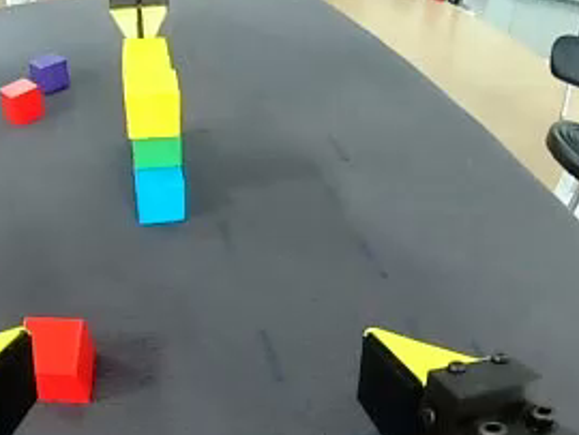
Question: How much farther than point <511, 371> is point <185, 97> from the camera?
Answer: 33.6 cm.

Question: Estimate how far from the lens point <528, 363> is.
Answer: 23.5 cm.

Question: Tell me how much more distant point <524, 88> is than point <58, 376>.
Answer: 251.8 cm.

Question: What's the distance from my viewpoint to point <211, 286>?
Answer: 25.2 cm.

